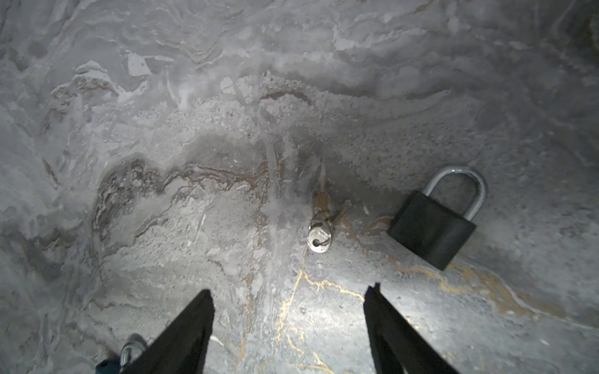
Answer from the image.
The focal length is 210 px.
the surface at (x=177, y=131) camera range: 19 cm.
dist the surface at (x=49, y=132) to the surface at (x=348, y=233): 37 cm.
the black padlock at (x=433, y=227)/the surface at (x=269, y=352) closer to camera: The black padlock at (x=433, y=227).
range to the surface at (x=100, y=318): 23 cm.
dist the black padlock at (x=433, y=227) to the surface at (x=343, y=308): 7 cm.
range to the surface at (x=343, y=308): 14 cm.
